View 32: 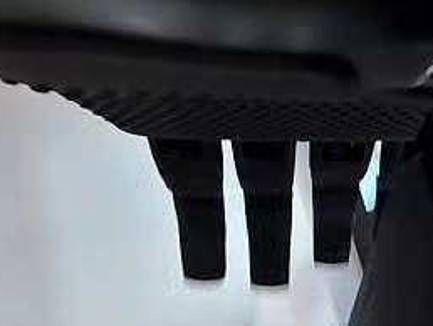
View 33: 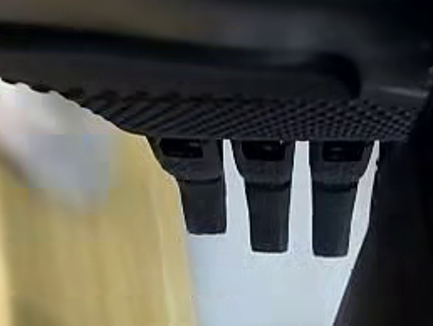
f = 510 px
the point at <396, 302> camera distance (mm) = 50
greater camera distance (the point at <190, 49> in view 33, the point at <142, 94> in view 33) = point at <142, 94> in view 33
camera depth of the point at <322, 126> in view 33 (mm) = 84
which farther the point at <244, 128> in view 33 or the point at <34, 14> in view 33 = point at <244, 128> in view 33
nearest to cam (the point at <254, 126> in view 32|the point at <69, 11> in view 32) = point at <69, 11> in view 32
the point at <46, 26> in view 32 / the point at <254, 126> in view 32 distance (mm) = 34
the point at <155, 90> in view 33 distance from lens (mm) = 70
